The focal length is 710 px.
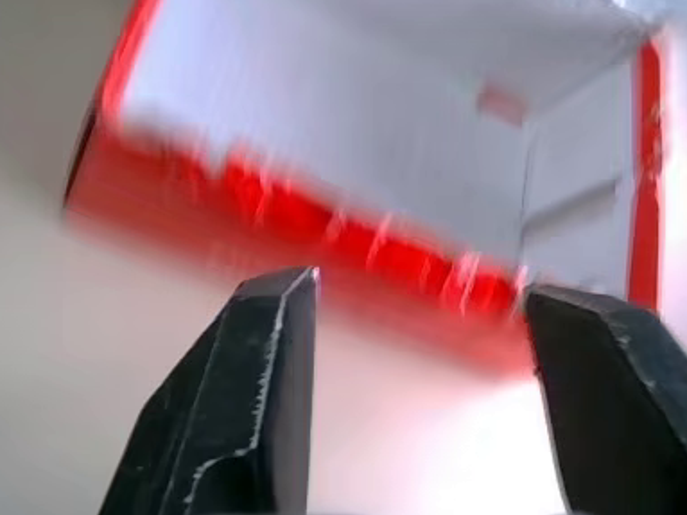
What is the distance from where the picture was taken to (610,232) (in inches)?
9.64

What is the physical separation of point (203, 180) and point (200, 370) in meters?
0.10

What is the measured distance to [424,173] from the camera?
276 millimetres

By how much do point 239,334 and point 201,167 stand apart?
0.294ft

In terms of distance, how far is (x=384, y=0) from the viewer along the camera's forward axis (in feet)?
0.89

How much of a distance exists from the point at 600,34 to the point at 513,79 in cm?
3.9

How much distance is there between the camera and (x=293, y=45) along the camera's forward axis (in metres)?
0.27

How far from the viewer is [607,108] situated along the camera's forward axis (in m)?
0.27

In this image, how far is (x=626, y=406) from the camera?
0.233ft

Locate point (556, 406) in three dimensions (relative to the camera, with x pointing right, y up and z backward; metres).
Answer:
(0.029, -0.020, -0.093)

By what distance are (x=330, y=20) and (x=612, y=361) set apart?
0.759 feet

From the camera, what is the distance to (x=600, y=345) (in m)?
0.08

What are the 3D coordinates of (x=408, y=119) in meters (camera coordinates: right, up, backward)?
(0.026, 0.055, -0.283)

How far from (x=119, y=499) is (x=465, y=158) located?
0.806ft

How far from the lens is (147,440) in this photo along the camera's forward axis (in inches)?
2.65

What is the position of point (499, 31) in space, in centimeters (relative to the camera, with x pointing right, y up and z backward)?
(6.2, 8.9, -27.8)

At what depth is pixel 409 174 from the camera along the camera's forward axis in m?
0.27

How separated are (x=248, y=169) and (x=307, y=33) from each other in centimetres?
13.0
